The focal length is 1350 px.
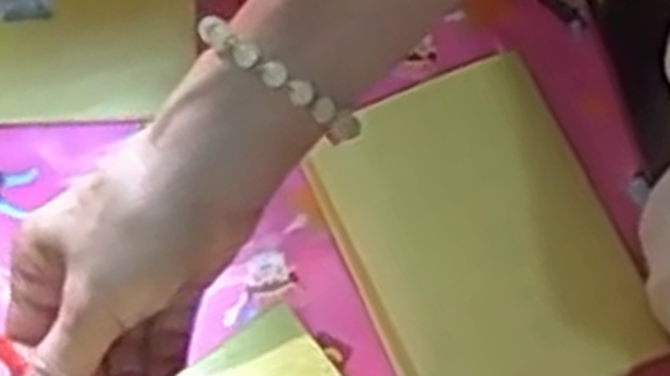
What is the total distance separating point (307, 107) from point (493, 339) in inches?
7.74

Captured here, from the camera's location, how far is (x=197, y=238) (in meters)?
0.452

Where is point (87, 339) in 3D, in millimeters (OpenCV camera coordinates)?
(-85, 52, 466)

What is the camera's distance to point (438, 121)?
622 millimetres

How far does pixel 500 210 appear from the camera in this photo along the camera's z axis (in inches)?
24.28

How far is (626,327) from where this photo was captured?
59.7cm

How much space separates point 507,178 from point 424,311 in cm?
7.5

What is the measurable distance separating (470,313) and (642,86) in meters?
0.168

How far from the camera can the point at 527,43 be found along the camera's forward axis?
0.655m

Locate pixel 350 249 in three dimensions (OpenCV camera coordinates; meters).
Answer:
(0.007, 0.027, 0.605)

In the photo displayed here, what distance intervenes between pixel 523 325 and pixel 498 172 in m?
0.072

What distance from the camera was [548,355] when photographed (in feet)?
1.940

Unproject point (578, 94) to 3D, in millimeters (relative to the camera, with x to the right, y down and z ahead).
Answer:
(118, -45, 650)

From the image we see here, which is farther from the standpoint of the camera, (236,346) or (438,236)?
(438,236)

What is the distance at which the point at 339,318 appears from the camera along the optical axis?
613 millimetres

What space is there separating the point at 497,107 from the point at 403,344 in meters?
0.121

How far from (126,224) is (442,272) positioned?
201mm

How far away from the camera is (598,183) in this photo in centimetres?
63.6

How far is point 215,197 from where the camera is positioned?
447 millimetres
